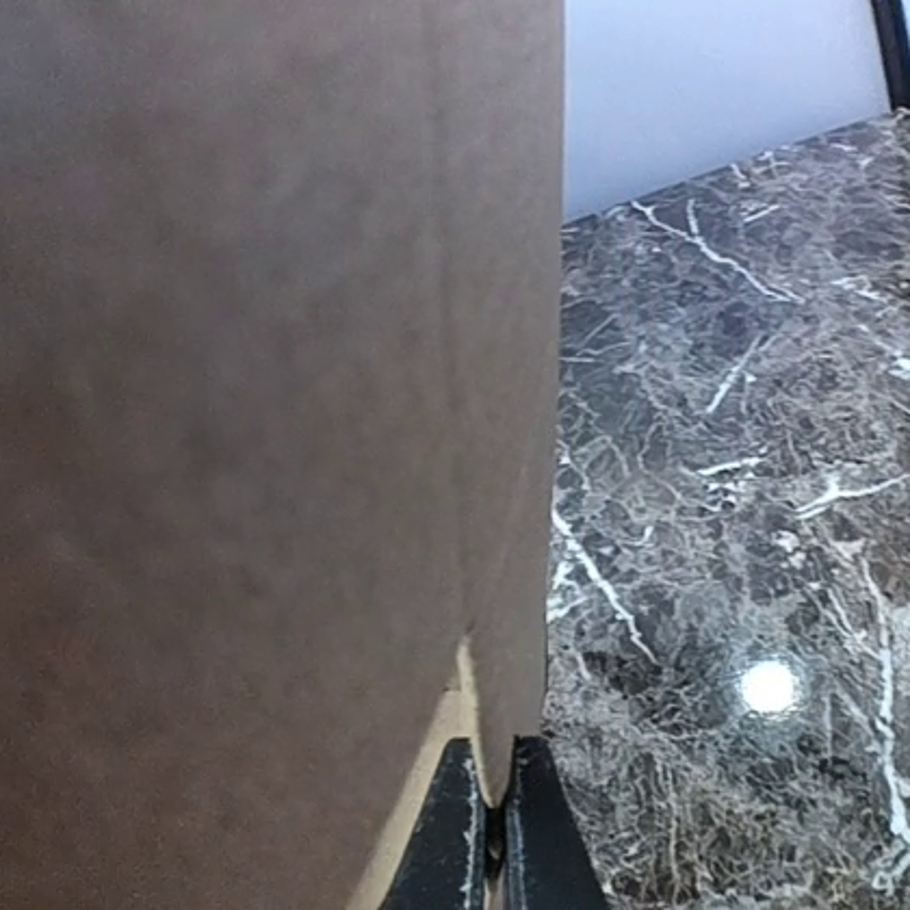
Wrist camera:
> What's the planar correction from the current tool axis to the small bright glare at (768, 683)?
5.1 inches to the right; 7.0 inches down
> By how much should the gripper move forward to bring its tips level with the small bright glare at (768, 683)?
6.6 inches
